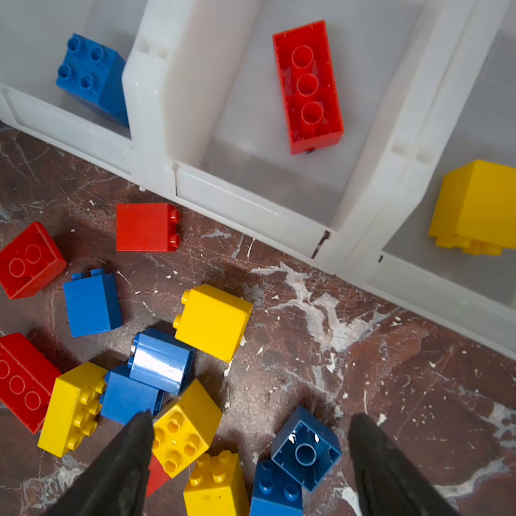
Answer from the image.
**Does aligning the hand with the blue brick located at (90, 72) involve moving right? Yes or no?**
no

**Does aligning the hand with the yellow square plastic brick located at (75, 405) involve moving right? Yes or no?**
no

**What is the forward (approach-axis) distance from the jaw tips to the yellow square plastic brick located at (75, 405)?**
7.3 centimetres

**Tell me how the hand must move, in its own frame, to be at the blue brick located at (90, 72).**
left by 9.2 centimetres, up by 10.3 centimetres, forward by 14.4 centimetres

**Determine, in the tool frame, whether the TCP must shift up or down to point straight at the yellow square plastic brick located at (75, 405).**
down

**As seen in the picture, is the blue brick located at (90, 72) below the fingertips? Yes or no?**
no

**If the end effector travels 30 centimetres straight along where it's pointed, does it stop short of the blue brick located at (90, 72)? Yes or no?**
no

